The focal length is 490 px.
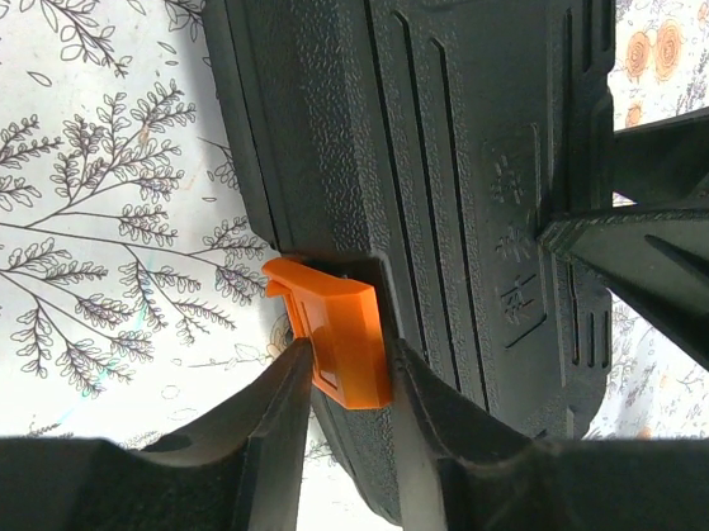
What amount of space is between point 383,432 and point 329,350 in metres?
0.055

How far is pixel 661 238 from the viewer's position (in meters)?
0.161

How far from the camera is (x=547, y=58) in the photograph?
16.2cm

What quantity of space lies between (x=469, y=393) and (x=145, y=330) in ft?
0.385

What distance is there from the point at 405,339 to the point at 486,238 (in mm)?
44

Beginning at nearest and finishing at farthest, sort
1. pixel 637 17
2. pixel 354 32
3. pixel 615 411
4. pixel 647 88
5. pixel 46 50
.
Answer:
pixel 354 32, pixel 46 50, pixel 637 17, pixel 647 88, pixel 615 411

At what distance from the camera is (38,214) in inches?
5.71

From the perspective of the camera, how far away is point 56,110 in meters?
0.143

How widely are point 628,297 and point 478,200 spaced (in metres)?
0.070

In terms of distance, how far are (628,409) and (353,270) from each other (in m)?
0.402

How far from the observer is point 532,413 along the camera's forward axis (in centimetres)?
20.5

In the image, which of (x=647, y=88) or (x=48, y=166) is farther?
(x=647, y=88)

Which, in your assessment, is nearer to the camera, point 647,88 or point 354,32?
point 354,32

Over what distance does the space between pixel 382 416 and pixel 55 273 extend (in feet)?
0.376

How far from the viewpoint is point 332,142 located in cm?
12.5

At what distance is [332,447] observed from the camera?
218 mm

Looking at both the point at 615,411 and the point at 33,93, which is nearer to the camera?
the point at 33,93

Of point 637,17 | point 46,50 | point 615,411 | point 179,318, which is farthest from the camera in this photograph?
point 615,411

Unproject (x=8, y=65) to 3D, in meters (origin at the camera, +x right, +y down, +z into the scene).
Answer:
(-0.093, -0.054, 0.135)

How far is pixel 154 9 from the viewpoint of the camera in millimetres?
152

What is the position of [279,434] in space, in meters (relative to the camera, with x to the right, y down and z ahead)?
(-0.013, 0.029, 0.083)

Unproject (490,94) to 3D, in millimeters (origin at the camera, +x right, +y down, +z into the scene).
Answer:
(41, -52, 151)

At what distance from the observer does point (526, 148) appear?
0.167 meters
